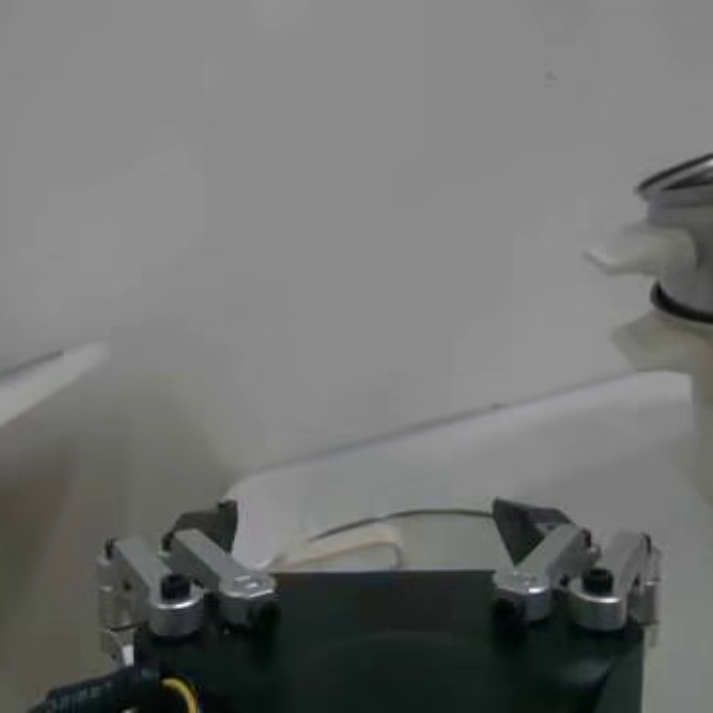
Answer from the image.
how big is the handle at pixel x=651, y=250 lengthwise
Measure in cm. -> 5.8
